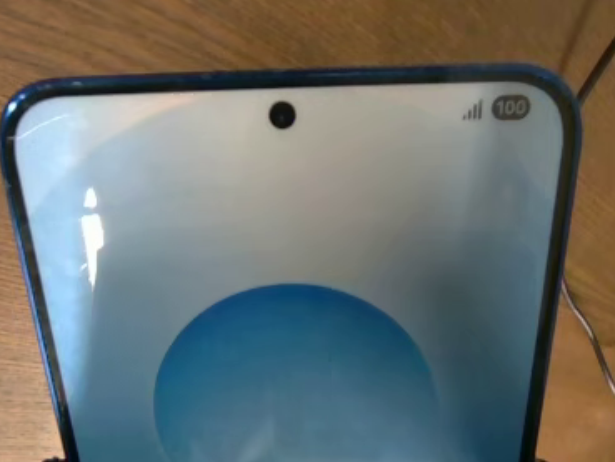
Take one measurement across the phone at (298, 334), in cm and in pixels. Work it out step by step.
Actual size ≈ 7.7 cm
Opposite edges: (40, 339), (552, 330)
Apparent size = √((552 - 40)² + (339 - 330)²) = 512 px
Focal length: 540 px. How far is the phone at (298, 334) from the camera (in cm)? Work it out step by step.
Distance = focal length · actual size / apparent size = 540 · 7.7 / 512 = 8.1 cm
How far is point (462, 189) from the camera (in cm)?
7.2
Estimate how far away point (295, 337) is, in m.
0.08
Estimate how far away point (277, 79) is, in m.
0.07
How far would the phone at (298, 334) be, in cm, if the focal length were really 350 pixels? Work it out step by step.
Distance = focal length · actual size / apparent size = 350 · 7.7 / 512 = 5.3 cm
